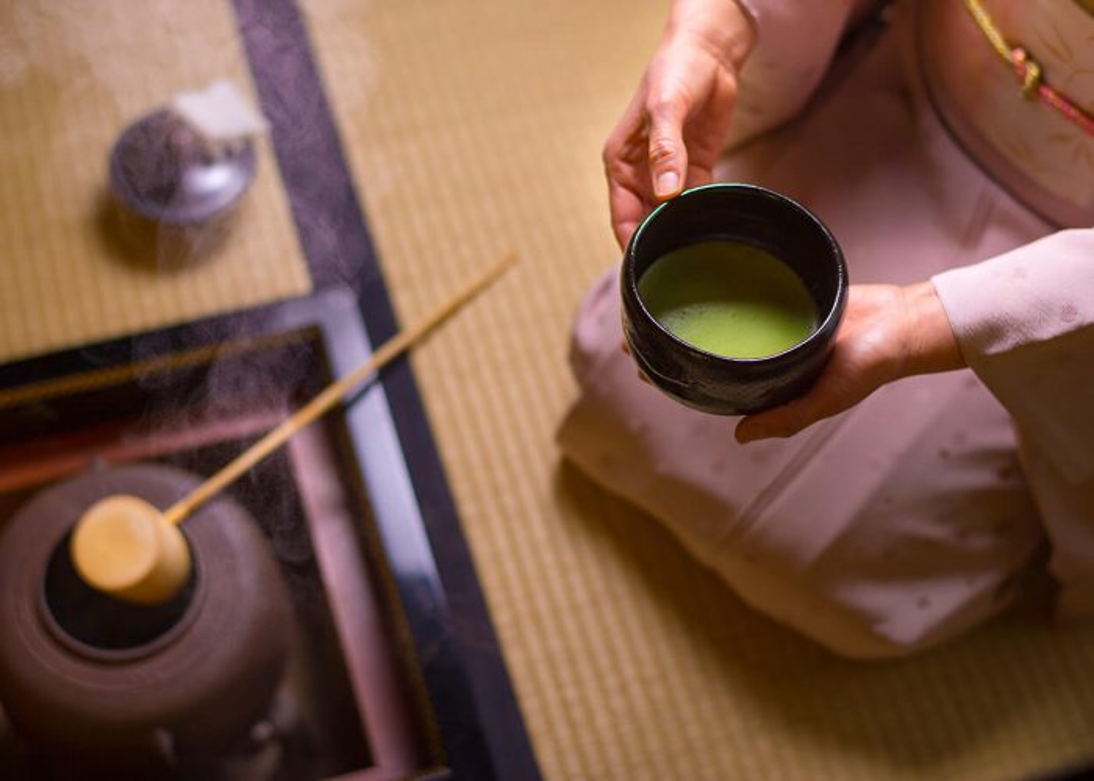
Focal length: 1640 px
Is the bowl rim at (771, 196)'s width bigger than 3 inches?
Yes
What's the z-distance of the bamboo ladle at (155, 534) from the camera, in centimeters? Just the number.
108.4
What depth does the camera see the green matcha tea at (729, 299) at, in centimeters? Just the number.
93.1
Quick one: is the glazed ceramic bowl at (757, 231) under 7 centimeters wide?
No
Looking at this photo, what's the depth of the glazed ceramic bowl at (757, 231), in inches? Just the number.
36.2
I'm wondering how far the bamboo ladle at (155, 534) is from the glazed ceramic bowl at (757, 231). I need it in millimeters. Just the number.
450
